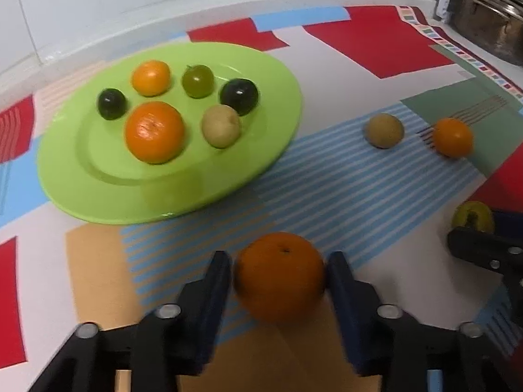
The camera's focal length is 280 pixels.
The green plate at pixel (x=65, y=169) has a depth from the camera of 0.16 metres.
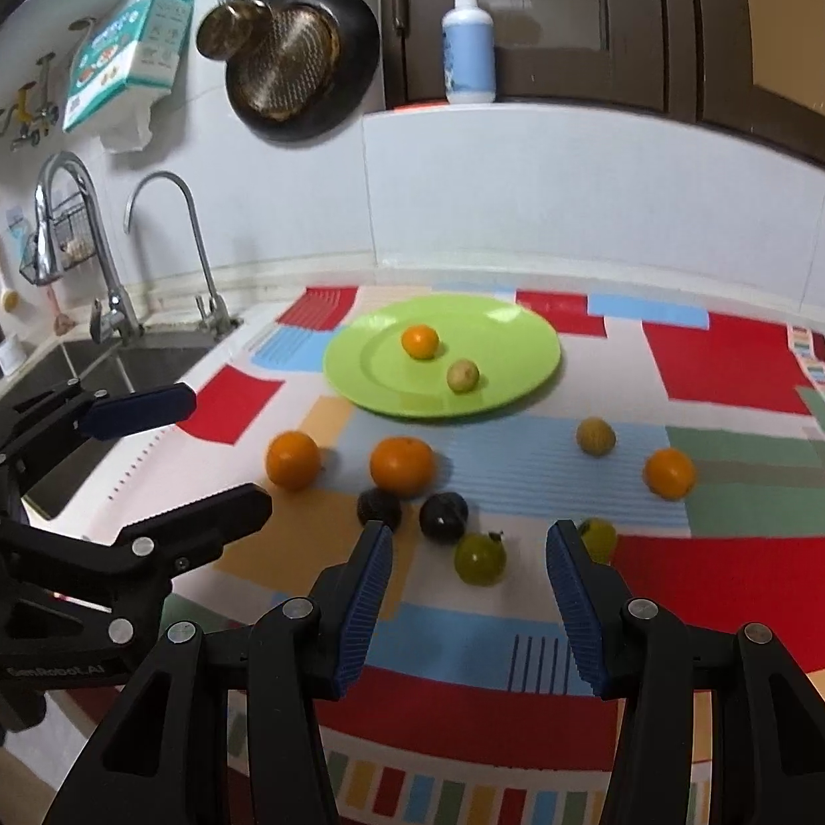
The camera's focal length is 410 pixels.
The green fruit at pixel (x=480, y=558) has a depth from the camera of 0.20 metres.
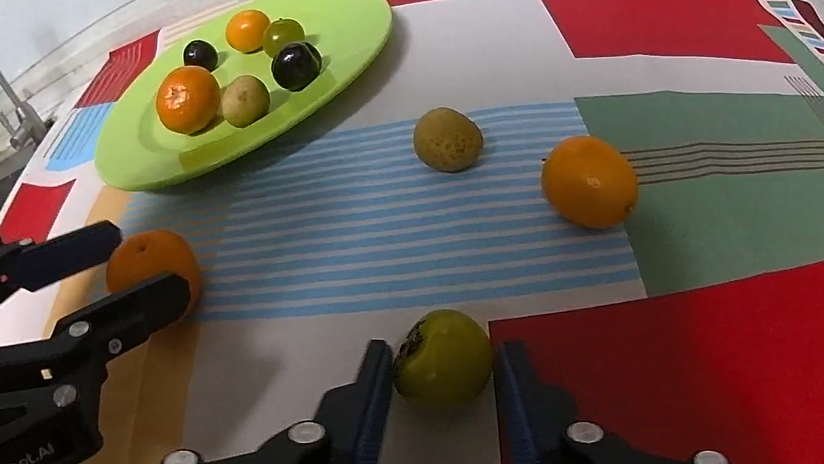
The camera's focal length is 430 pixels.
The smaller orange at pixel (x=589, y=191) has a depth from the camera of 0.14 metres.
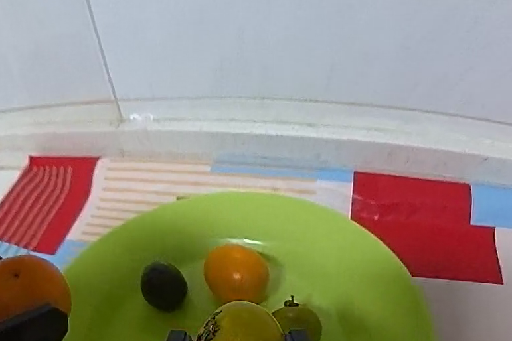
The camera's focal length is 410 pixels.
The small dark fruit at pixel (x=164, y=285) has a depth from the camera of 0.22 metres.
